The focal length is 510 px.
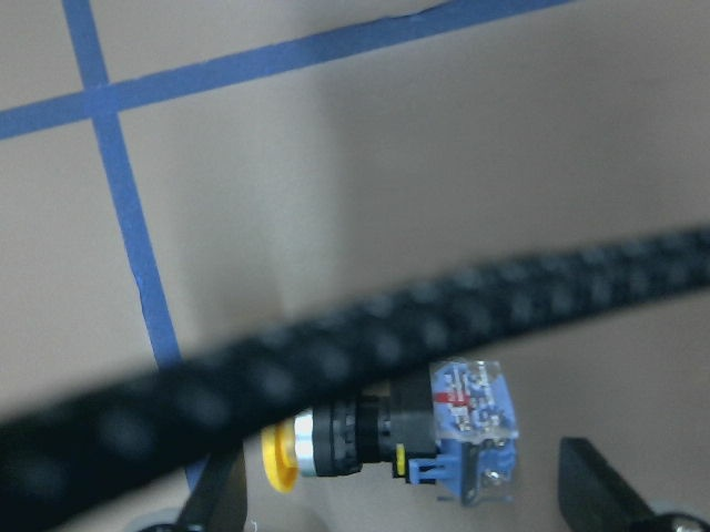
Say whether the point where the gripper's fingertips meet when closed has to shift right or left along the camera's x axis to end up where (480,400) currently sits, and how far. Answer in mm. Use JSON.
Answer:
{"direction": "right", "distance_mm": 24}

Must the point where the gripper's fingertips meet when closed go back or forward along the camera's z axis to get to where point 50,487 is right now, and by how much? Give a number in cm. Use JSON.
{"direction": "back", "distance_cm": 2.4}

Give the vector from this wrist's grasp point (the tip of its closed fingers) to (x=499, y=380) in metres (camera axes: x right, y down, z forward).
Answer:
(0.032, -0.022, 0.000)

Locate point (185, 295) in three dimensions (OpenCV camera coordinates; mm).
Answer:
(-64, 10, 190)

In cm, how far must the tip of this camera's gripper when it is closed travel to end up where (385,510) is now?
4.9

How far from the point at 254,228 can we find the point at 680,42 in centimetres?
15.9

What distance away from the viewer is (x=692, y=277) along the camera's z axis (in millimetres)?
181

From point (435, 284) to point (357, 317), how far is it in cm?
3.0

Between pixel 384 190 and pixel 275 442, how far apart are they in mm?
92

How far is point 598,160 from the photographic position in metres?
0.18

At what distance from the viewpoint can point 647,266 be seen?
0.592 feet

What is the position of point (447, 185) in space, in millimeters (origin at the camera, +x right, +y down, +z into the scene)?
(32, -29, 181)

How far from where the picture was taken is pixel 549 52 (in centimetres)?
17.5

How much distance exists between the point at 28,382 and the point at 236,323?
0.09m

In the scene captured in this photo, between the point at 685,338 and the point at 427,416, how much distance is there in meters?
0.10

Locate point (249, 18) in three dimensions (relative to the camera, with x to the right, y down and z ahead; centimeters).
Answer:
(-3.8, -8.7, 17.8)

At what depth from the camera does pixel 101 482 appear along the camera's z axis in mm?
146

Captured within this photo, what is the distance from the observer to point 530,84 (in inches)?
6.94

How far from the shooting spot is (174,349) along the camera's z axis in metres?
0.19

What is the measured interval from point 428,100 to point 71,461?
0.16 meters

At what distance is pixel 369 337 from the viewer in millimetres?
177

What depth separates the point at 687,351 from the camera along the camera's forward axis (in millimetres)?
183
